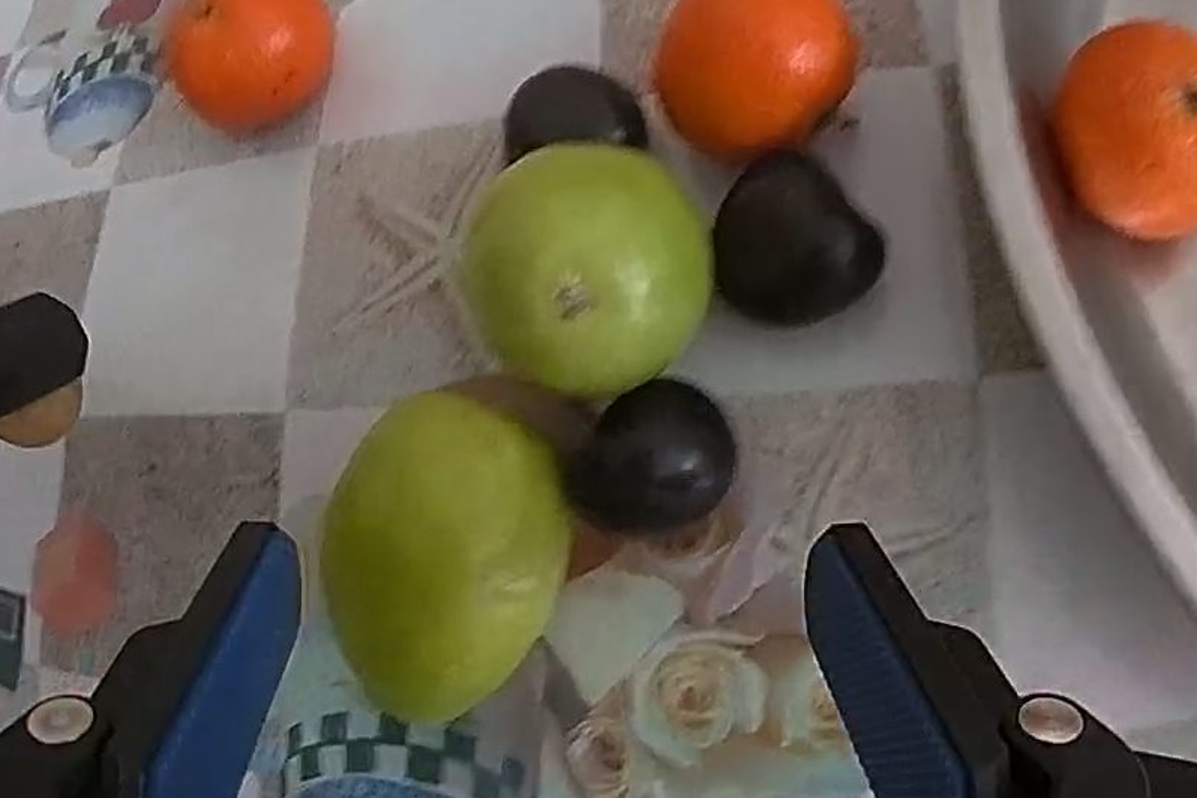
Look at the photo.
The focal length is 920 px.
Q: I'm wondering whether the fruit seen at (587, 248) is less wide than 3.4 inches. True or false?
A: True
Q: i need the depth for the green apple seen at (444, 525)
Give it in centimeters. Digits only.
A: 13.0
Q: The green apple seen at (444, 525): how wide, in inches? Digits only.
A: 1.5
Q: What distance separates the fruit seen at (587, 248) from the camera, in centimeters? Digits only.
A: 12.3
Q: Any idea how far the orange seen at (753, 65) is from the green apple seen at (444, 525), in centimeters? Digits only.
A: 8.6
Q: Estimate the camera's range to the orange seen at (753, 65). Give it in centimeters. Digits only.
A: 14.1
